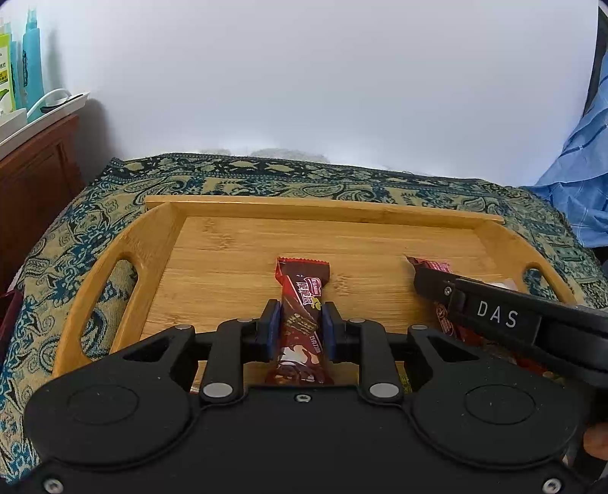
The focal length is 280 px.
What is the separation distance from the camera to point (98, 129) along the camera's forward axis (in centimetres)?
38.4

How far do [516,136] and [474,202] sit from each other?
0.822 feet

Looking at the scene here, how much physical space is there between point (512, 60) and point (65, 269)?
28.06 inches

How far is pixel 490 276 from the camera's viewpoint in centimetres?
21.9

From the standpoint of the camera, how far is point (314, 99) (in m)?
0.395

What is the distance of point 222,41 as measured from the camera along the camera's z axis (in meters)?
0.326

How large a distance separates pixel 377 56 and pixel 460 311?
1.271 feet

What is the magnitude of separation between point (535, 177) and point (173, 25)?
30.65 inches

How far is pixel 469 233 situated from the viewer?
267 millimetres

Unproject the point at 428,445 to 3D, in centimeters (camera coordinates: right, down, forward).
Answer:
(2.5, 4.1, 4.1)

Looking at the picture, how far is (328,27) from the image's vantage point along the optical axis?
1.055ft

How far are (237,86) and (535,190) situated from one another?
64.9 cm

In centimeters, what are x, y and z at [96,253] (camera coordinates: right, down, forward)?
(-19.3, 1.3, 21.4)

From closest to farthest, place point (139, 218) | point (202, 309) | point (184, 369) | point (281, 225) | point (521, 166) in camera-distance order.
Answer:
point (184, 369), point (202, 309), point (139, 218), point (281, 225), point (521, 166)

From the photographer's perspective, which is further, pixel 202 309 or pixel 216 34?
pixel 216 34

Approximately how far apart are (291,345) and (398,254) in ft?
0.447

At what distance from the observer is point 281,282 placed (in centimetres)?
18.7

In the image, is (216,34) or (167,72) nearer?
(216,34)

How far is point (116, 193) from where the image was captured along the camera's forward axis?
302mm

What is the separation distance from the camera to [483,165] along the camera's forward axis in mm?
469

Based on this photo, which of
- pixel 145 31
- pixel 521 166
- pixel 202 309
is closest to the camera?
pixel 202 309

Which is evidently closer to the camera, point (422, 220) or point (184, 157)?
point (422, 220)

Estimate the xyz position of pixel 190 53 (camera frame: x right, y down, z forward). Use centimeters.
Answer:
(-16.7, -27.9, 33.1)
